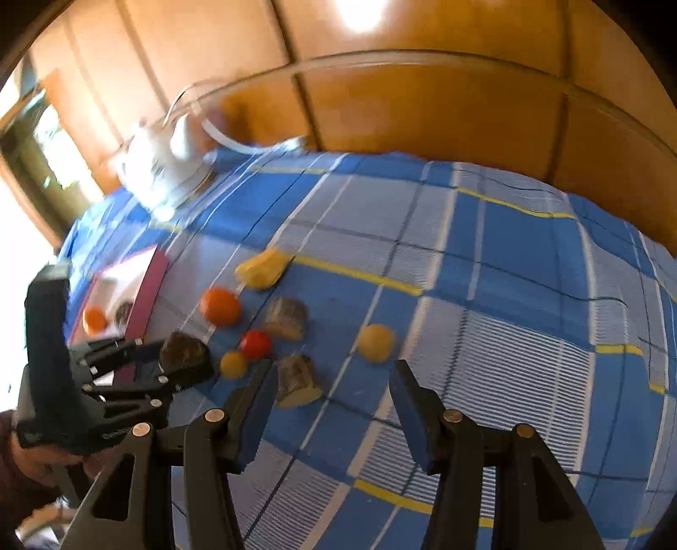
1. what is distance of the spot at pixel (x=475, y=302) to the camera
19.3 cm
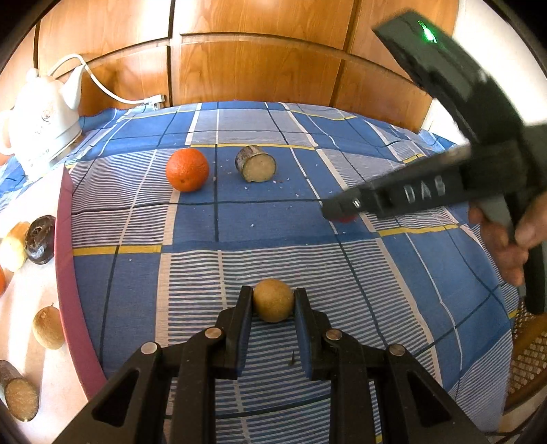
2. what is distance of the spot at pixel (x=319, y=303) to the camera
12.5 cm
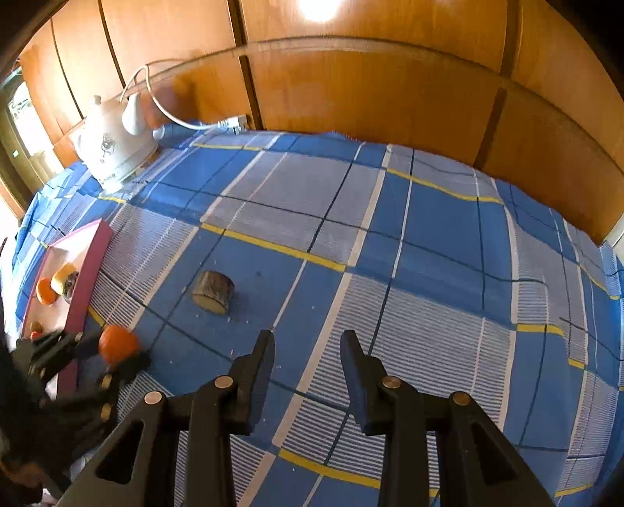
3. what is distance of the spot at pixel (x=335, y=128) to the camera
33.8 cm
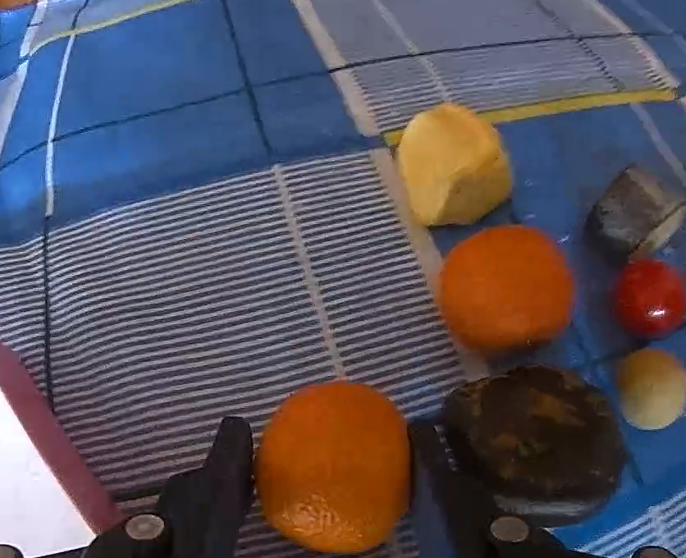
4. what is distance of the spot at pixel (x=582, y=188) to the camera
18.2 cm
